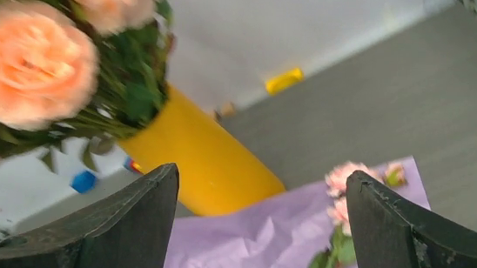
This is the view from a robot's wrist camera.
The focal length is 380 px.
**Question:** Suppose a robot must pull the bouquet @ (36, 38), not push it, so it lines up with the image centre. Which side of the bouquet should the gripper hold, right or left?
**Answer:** right

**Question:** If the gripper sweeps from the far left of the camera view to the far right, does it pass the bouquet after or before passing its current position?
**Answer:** before

